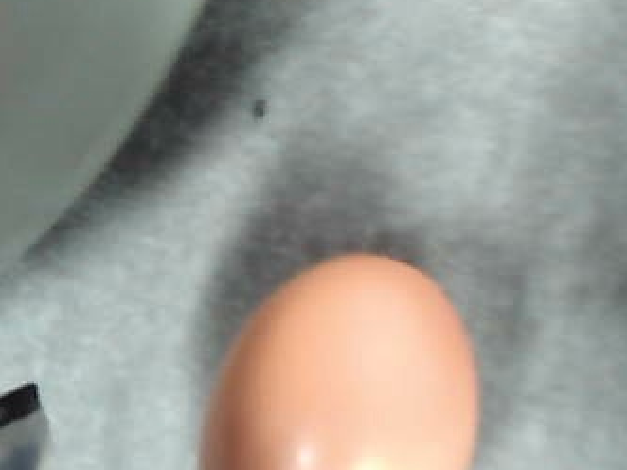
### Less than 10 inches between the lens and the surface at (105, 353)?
yep

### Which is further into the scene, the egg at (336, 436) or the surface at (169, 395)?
The surface at (169, 395) is farther.

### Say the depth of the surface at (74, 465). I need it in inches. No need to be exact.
It's roughly 7 inches from the lens.

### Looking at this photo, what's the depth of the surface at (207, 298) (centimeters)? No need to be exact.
Approximately 17 centimeters.

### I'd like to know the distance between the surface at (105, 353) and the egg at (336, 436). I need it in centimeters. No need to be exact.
About 6 centimeters apart.

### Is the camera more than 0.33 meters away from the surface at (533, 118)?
nope

